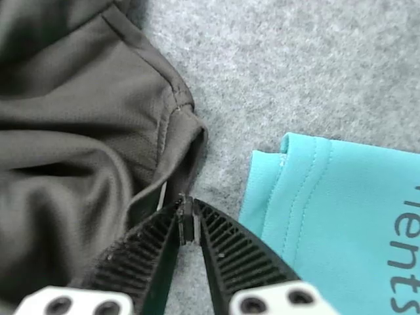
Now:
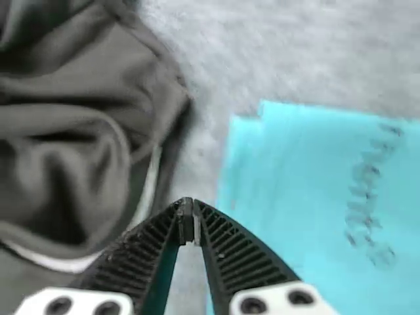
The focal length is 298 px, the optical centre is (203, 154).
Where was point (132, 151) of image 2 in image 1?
[133, 187]
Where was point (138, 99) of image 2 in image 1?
[143, 127]
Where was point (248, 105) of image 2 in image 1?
[269, 139]
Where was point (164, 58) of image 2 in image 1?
[173, 81]
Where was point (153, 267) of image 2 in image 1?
on the gripper
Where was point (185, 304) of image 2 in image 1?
out of view
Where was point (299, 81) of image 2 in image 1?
[325, 111]
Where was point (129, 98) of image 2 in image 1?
[133, 126]
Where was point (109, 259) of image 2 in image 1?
on the gripper
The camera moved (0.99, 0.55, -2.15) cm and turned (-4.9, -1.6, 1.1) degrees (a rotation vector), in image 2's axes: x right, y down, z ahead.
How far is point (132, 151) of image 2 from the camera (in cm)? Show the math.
In image 1: (133, 187)
Lens distortion: small
Corrected for the turn = (133, 187) rotated by (4.9, 1.6, -1.1) degrees = (143, 162)
Shift in x = 143 - 132 = 11 px
Pixels from centre = 143 - 203 = -60 px
Depth = (focal length × move right - pixels from centre × move ahead) / shift = (298 × 0.99 - (-60) × (-2.15)) / 11 = (295.02 - 129) / 11 = 166.02 / 11 = 15.1 cm
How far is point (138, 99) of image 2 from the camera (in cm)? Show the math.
In image 1: (143, 127)
Lens distortion: small
Corrected for the turn = (143, 127) rotated by (4.9, 1.6, -1.1) degrees = (150, 102)
Shift in x = 150 - 138 = 12 px
Pixels from centre = 150 - 203 = -53 px
Depth = (focal length × move right - pixels from centre × move ahead) / shift = (298 × 0.99 - (-53) × (-2.15)) / 12 = (295.02 - 113.95) / 12 = 181.07 / 12 = 15.1 cm
